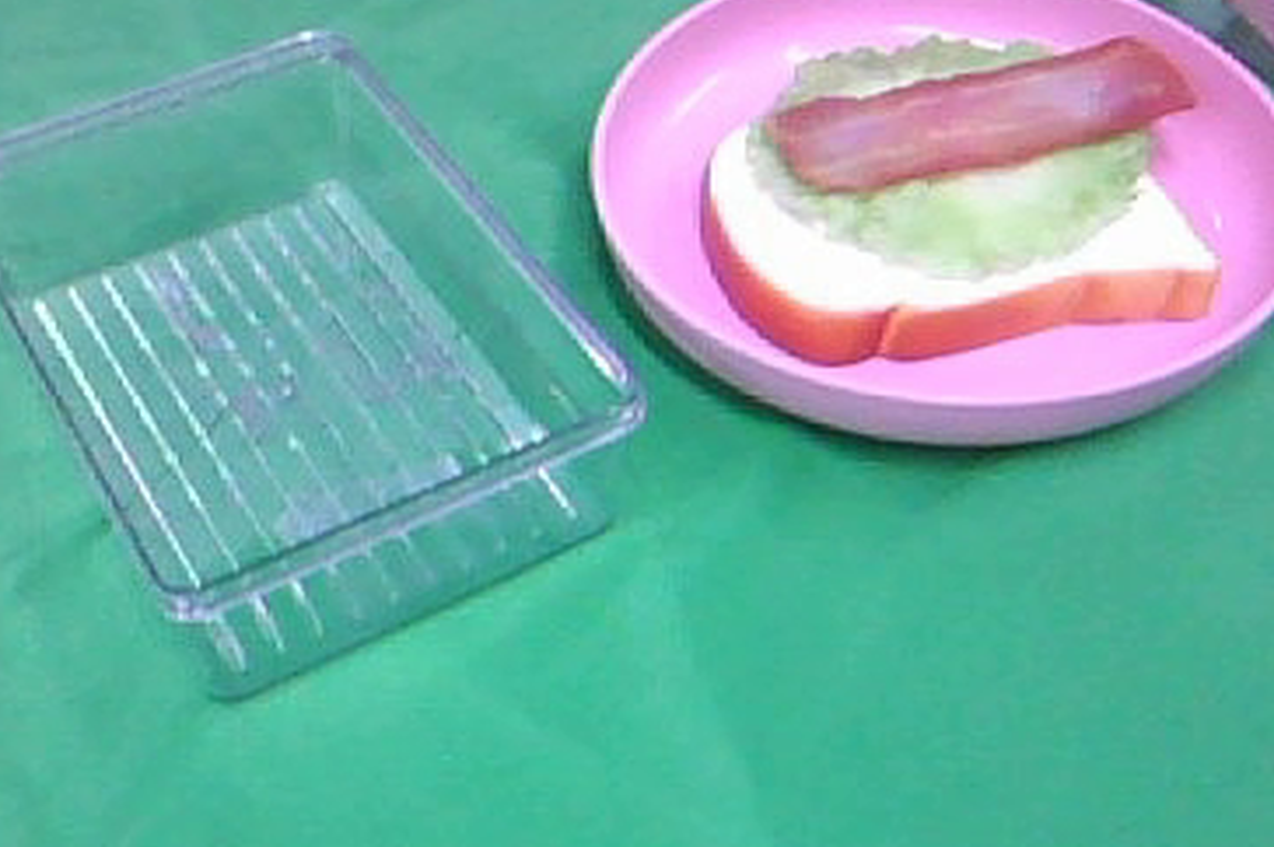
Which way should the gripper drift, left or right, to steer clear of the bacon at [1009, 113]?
Left
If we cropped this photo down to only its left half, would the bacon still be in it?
No
